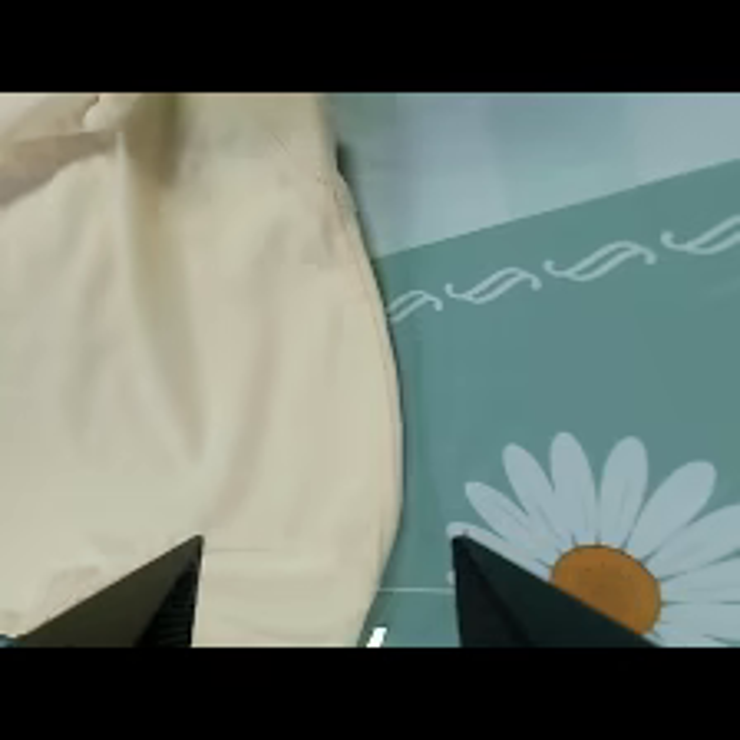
(1) In this picture, how far from the camera is the surface at column 71, row 173? (Unit: mm)
Solution: 343
(2) The surface at column 31, row 414 and the surface at column 87, row 166: which of them is farther from the lens?
Solution: surface at column 31, row 414
(3) Work out whether the surface at column 222, row 213 or the surface at column 156, row 569 is the more distant one.
Solution: surface at column 222, row 213
(4) Which sits in front relative to the camera, the surface at column 176, row 454 or the surface at column 322, row 404?
Solution: surface at column 322, row 404
(5) Give an estimate of the distance between the surface at column 71, row 173 and the surface at column 322, row 404. (Unit: mm)
Solution: 158
(6) how far between the surface at column 31, row 414 and the surface at column 156, row 569
(Unit: mm)
Solution: 270
(7) Measure how far the surface at column 87, row 166 and the surface at column 176, row 454 are from each other. (Unit: mm)
Solution: 135
